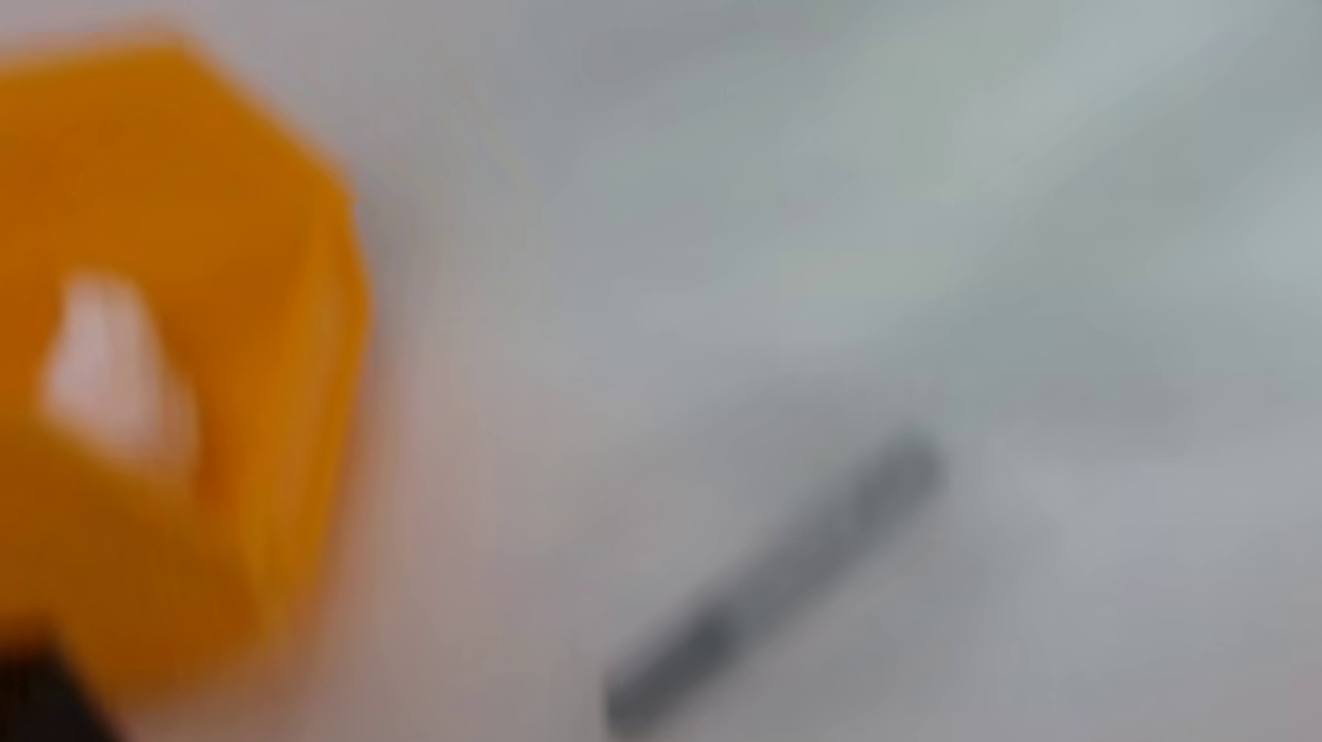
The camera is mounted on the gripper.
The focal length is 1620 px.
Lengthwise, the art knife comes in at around 4.6in.
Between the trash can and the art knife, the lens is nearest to the art knife.
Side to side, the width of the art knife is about 0.8in.
